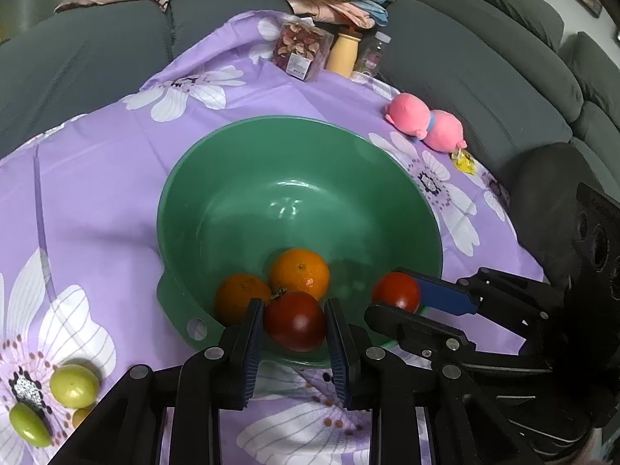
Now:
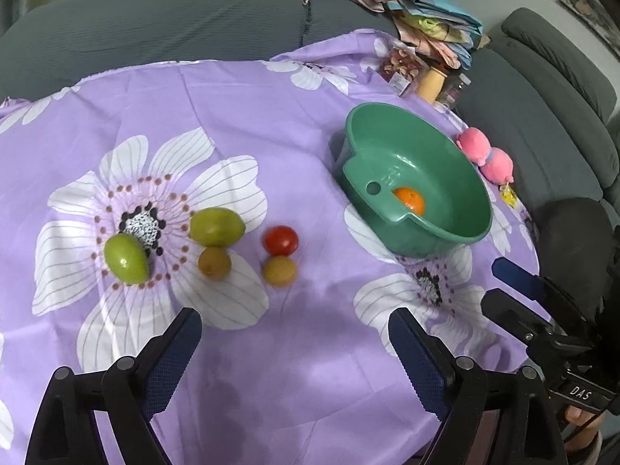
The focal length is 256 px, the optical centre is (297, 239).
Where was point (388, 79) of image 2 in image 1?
[284, 64]
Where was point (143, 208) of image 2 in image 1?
[18, 373]
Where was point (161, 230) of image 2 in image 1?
[40, 390]
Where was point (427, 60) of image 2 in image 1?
[331, 28]
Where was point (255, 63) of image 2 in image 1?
[117, 104]
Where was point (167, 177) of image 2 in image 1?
[19, 338]
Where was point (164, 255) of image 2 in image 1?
[54, 413]
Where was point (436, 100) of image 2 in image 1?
[354, 70]
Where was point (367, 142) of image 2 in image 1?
[234, 183]
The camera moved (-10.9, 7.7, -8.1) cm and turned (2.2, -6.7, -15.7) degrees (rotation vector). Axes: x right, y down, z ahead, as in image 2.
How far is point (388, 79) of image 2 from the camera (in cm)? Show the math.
In image 1: (284, 64)
Lens distortion: too large to triangulate
Estimated depth: about 53.2 cm
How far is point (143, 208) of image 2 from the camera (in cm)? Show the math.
In image 1: (18, 373)
Lens distortion: too large to triangulate
Estimated depth: about 19.3 cm
